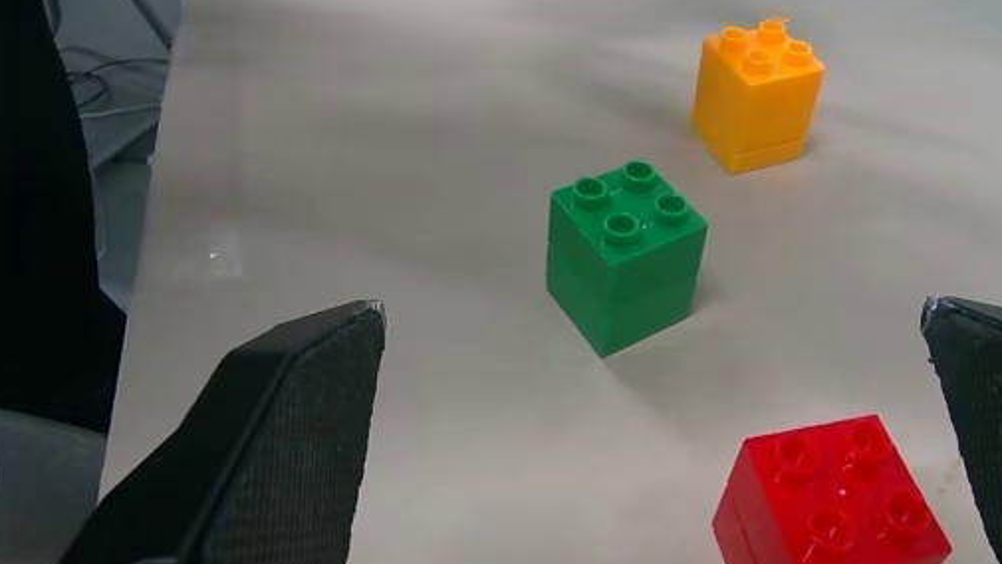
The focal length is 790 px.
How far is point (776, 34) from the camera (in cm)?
25.6
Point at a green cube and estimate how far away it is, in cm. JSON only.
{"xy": [624, 235], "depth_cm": 18.5}
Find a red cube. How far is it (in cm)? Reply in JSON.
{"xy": [826, 531], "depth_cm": 13.6}
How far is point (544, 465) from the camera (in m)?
0.183
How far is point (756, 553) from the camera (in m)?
0.148
